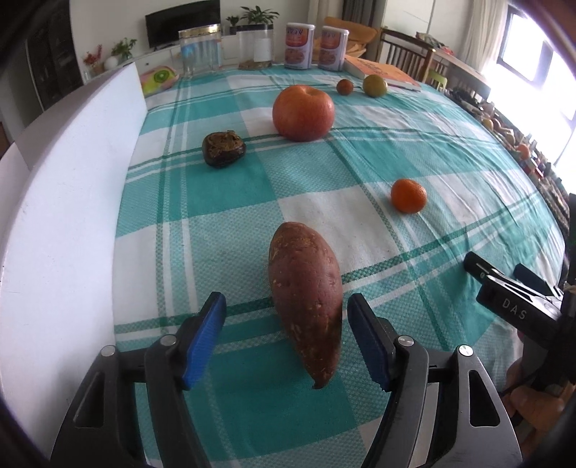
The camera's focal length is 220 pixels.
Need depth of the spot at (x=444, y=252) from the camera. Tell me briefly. Looks like 15.7 cm.
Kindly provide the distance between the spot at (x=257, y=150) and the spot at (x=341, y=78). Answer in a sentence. I'd say 34.8 cm.
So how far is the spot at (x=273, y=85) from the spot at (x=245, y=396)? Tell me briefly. Best guess: 42.2 cm.
